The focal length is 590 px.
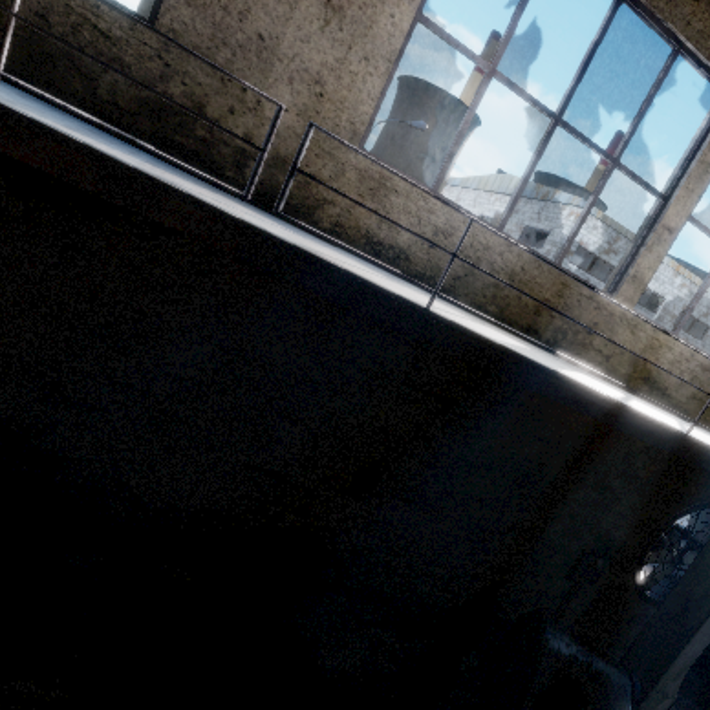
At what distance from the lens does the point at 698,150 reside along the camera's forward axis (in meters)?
7.19

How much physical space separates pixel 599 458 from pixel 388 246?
14.7ft

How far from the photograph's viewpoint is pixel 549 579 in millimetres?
8791

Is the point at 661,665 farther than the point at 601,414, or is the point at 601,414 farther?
the point at 661,665

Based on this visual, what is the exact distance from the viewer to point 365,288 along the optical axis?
4002 millimetres

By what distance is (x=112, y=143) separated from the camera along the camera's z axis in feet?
15.0

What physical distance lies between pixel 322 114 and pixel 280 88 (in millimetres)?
433

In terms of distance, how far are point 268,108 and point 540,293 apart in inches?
144

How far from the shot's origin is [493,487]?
26.0 feet

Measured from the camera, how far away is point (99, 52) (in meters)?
5.48

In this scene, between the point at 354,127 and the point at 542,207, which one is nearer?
the point at 354,127

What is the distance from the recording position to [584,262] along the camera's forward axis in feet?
166

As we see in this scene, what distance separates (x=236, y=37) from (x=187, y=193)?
110 inches

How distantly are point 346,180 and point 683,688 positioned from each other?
9965mm

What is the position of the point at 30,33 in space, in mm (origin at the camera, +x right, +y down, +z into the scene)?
(-2591, -2521, 5336)

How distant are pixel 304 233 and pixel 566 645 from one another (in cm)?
448

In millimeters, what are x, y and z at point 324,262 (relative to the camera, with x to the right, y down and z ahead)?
(-177, -558, 3887)

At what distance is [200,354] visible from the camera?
641 cm

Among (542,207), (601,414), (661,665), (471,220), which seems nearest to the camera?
(471,220)

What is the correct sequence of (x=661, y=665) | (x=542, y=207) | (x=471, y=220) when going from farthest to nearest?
(x=542, y=207) > (x=661, y=665) > (x=471, y=220)

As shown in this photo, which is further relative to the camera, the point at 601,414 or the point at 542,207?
the point at 542,207

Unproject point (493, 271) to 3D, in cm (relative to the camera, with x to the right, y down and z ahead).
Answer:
(163, -92, 694)

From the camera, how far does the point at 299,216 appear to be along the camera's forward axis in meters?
6.25
